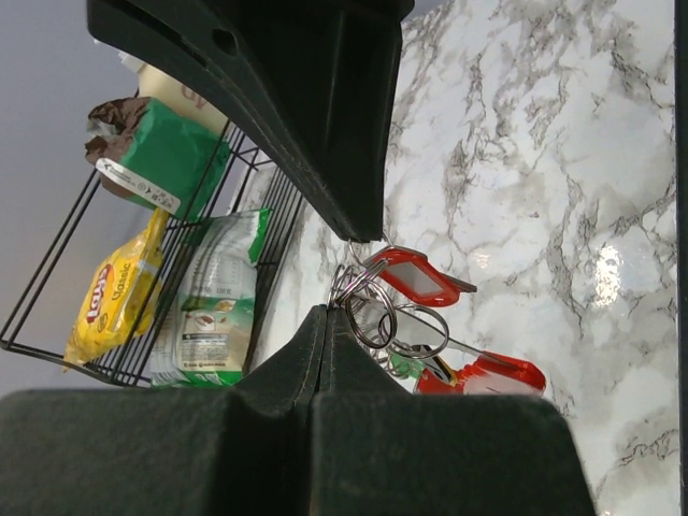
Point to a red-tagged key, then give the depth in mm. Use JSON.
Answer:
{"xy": [417, 278], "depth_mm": 155}

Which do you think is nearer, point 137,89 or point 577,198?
point 577,198

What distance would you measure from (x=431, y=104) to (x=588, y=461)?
0.456 meters

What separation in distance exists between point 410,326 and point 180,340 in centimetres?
44.8

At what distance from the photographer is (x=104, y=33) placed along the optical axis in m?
0.143

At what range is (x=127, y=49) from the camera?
14.8 cm

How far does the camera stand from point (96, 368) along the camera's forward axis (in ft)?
1.812

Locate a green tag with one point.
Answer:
(404,366)

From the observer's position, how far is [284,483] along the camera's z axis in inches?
2.23

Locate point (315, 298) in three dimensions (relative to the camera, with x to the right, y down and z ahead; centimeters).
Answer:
(-4.1, 4.6, 55.2)

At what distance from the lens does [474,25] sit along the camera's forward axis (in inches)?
23.07

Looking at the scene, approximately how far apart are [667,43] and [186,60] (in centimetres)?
45.3

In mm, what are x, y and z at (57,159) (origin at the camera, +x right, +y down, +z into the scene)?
(-426, -152, 613)

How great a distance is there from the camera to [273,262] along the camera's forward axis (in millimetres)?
635

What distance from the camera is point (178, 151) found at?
511mm

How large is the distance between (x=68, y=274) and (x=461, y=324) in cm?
56.3

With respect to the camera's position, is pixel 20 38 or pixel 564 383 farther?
pixel 20 38

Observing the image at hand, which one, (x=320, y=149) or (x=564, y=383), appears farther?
(x=564, y=383)

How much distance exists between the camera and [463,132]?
1.674 feet
